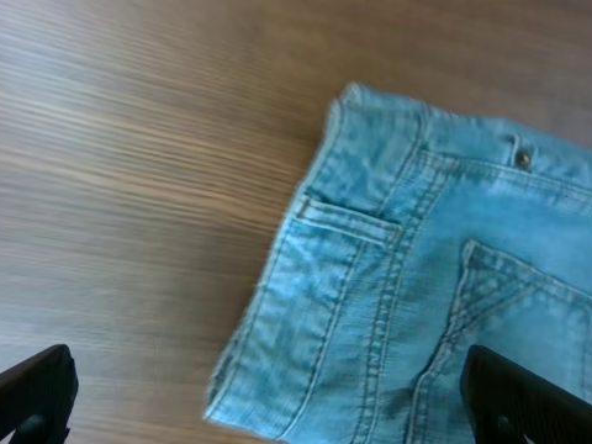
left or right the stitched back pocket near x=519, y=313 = right
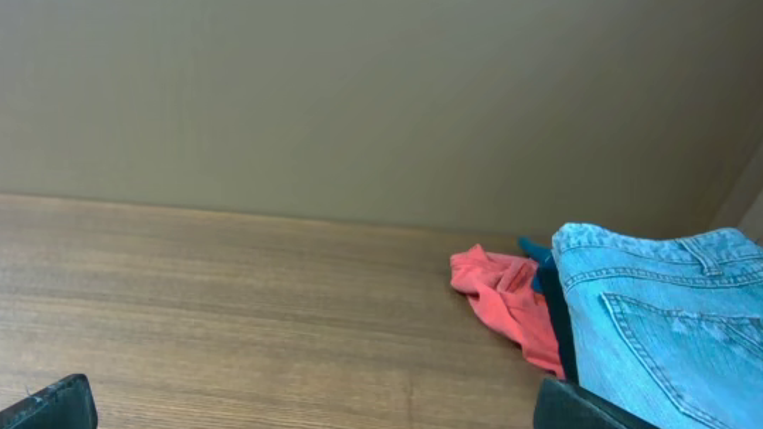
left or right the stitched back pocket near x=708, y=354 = right
